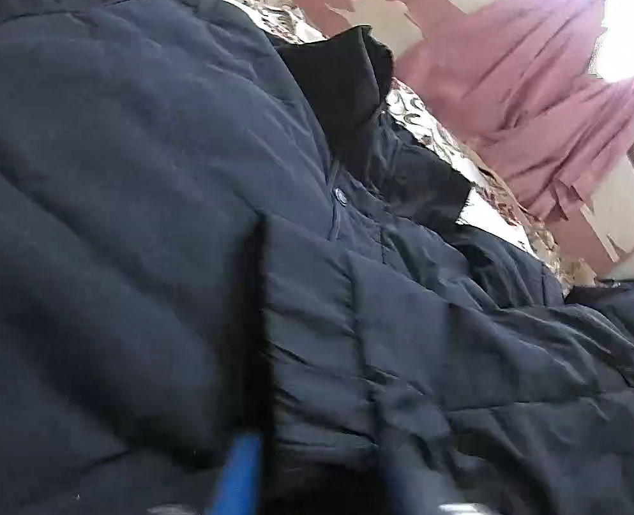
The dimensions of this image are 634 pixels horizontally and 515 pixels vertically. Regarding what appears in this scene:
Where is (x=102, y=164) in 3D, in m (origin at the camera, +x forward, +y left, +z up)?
(0.097, 0.059, 0.029)

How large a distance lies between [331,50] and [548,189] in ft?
3.20

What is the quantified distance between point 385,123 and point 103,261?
276mm

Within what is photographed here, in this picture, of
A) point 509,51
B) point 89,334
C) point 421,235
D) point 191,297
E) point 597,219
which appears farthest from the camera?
point 597,219

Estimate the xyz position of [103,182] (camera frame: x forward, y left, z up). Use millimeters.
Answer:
(96, 57, 23)

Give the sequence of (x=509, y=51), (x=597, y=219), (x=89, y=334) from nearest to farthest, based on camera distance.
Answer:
(x=89, y=334), (x=509, y=51), (x=597, y=219)

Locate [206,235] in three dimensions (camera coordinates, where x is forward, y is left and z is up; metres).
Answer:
(0.119, 0.034, 0.007)

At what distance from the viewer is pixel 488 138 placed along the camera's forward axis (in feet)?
3.32

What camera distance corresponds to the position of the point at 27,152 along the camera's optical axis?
0.259 feet

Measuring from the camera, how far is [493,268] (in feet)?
1.09

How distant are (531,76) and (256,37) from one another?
97.1cm

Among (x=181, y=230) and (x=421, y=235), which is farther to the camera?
(x=421, y=235)

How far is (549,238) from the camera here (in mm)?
1031

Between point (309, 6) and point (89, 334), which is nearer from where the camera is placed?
point (89, 334)

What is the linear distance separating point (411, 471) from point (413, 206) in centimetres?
28.2

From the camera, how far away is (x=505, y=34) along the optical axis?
2.798ft

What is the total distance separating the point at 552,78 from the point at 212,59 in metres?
1.05

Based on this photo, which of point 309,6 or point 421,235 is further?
point 309,6

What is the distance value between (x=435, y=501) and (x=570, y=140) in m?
1.17

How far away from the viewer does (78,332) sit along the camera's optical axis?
0.246 ft

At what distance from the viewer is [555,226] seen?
1.10 meters

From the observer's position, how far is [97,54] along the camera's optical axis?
10.8 centimetres

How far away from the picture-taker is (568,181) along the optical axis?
96.4cm
